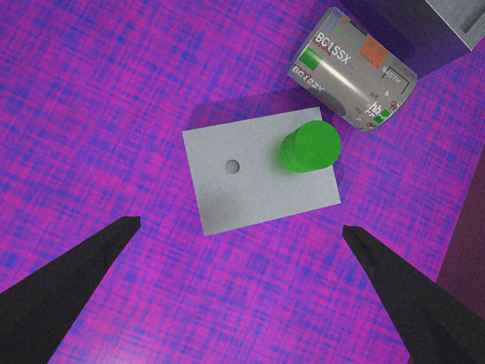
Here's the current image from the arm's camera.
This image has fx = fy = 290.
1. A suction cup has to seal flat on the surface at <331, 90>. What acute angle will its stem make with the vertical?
about 69 degrees
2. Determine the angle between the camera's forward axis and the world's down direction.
about 10 degrees
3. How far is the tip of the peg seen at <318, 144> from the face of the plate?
about 0.04 meters
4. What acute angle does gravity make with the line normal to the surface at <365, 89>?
about 37 degrees
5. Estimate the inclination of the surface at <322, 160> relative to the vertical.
about 90 degrees
